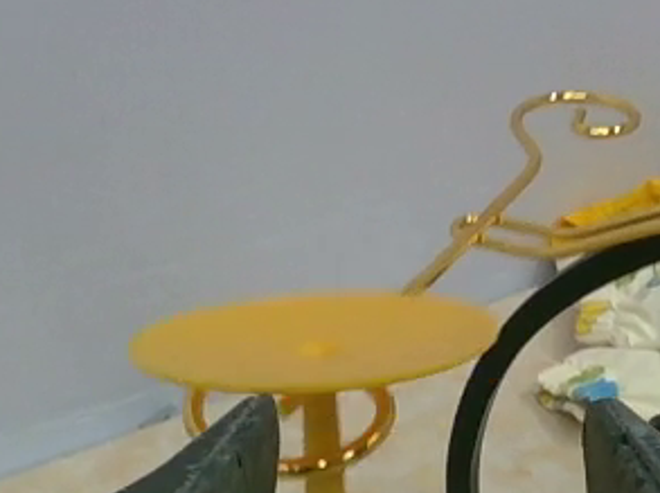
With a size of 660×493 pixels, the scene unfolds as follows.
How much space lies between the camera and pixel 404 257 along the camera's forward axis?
26.03 inches

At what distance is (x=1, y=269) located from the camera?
1.656 ft

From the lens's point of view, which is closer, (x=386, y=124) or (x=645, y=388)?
(x=645, y=388)

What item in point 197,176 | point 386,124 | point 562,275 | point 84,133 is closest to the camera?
point 562,275

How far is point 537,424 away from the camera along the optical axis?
558 mm

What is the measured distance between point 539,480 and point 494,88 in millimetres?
283

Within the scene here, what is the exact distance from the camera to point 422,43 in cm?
58.8

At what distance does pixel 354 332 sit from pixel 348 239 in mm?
444

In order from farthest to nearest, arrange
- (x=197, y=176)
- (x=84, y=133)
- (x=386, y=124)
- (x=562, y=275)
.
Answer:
(x=386, y=124), (x=197, y=176), (x=84, y=133), (x=562, y=275)

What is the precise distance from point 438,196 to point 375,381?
504 mm

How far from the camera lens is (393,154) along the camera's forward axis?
61.5 cm

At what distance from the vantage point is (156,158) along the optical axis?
20.69 inches

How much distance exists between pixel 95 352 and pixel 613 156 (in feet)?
1.484

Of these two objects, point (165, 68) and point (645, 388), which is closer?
point (165, 68)

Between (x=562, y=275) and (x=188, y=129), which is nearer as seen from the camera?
(x=562, y=275)

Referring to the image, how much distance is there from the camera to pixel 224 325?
0.191 m

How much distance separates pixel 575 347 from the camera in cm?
63.2

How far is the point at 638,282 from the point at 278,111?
11.03 inches

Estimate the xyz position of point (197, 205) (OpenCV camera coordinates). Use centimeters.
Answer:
(-7.9, -2.4, 55.2)

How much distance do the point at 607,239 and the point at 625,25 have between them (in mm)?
489

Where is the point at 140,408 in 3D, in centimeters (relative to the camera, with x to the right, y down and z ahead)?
(-12.1, 10.5, 57.9)

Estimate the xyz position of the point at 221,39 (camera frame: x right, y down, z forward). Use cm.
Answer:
(-5.9, -11.6, 51.4)

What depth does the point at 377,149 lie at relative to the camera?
60.5 cm
